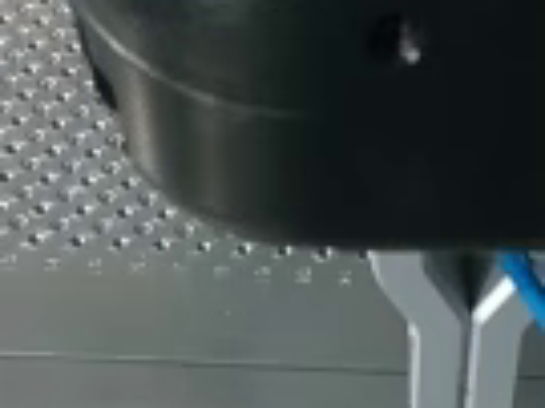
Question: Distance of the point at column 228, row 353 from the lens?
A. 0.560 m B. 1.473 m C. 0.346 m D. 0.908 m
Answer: A.

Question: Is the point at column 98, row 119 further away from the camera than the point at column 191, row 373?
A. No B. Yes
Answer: B.

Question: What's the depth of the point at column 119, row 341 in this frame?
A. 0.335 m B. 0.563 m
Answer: B.

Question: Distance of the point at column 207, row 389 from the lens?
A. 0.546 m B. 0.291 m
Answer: A.

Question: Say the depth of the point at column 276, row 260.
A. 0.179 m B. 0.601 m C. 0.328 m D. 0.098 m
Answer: B.

